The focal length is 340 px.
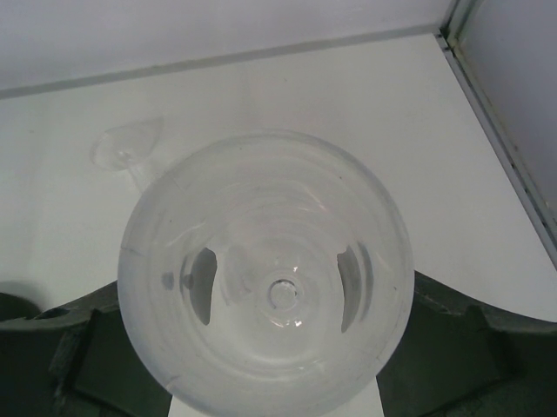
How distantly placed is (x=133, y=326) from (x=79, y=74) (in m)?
0.560

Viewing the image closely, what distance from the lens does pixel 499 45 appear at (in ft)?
1.440

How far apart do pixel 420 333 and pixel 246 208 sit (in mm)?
60

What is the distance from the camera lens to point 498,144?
427 mm

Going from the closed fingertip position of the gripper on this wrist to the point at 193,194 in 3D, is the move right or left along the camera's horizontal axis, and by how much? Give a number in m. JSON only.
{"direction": "left", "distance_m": 0.023}

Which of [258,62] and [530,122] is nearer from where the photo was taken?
[530,122]

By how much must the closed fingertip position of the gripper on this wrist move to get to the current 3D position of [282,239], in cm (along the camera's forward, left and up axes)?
(-3.5, -0.2, 0.6)

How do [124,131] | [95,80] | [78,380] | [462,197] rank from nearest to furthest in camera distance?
[78,380] → [462,197] → [124,131] → [95,80]

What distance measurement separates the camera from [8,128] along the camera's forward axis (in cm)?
46.9

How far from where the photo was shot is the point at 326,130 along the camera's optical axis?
442 millimetres

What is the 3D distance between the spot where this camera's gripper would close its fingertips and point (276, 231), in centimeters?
3.7

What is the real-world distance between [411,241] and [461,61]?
309mm

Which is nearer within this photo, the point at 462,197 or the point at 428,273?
the point at 428,273

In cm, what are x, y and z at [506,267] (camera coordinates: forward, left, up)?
(35.4, -23.6, -6.2)

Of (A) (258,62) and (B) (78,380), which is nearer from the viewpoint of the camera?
(B) (78,380)

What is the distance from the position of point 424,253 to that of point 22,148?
527 millimetres

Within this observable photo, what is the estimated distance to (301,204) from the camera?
4.29 inches

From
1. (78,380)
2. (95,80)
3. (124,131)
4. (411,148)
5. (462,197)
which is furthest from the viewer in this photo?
(95,80)

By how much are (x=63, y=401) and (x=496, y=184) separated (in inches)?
17.75

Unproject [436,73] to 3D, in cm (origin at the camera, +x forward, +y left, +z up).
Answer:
(47.9, -22.0, 19.2)

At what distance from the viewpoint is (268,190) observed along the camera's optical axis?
0.107 metres

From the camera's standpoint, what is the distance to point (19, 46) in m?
0.462

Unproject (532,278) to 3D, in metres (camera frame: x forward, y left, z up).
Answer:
(0.347, -0.259, -0.073)

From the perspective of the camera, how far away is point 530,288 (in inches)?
13.51

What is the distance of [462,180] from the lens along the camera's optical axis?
401 mm

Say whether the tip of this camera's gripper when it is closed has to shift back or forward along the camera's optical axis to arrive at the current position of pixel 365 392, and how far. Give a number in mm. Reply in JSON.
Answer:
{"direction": "forward", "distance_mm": 159}

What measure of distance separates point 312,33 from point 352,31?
65 millimetres
